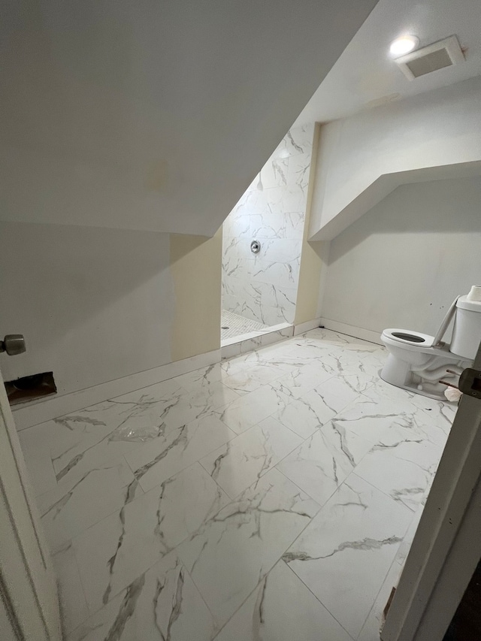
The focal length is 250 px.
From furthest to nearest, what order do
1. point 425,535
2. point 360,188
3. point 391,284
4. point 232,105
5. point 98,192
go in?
1. point 391,284
2. point 360,188
3. point 98,192
4. point 232,105
5. point 425,535

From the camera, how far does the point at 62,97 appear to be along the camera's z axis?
2.57 ft

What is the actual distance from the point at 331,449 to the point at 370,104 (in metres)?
2.63

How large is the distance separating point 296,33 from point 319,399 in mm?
1922

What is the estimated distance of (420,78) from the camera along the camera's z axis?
1.69 meters

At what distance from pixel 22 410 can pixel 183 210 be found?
1.52 m

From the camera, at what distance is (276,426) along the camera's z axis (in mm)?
1589

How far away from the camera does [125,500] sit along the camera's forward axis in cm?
111

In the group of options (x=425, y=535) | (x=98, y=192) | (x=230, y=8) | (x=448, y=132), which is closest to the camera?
(x=425, y=535)

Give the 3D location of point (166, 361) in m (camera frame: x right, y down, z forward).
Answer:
(-0.60, 0.33, 2.01)

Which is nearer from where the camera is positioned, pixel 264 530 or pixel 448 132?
pixel 264 530

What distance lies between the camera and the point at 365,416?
1.71 metres

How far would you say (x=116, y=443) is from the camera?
1.40m

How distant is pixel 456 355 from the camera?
1.81m

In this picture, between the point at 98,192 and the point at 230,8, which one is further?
the point at 98,192

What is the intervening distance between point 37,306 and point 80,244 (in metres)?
0.42

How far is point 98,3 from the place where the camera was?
2.05 ft

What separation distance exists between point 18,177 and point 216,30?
906 mm

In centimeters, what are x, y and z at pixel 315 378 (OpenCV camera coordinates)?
(65, 51, 217)

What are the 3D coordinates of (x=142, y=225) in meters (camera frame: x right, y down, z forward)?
(-0.61, -0.59, 1.54)

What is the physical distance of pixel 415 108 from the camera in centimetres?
189

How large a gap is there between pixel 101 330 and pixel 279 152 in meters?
2.60

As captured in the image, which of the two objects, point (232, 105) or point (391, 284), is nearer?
point (232, 105)
